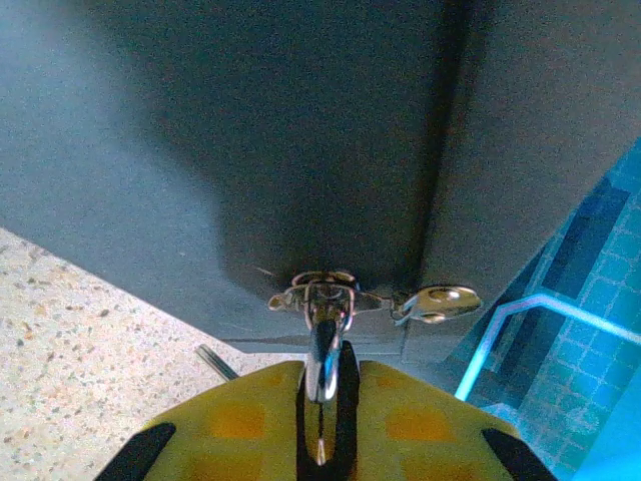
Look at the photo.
Is the distance from the camera to the spot at column 183, row 426 smaller than the distance from the camera to the spot at column 607, row 301? (Y/N)
Answer: Y.
checking depth order, the spot at column 103, row 421 or the spot at column 269, row 418 nearer the camera?
Answer: spot at column 269, row 418
Which is closer to the camera if you compare the spot at column 537, row 421 and the spot at column 430, row 434?
Answer: spot at column 430, row 434
If I'm looking through this camera, how far away is the spot at column 75, row 318 in cm? Just the number.
Answer: 14.4
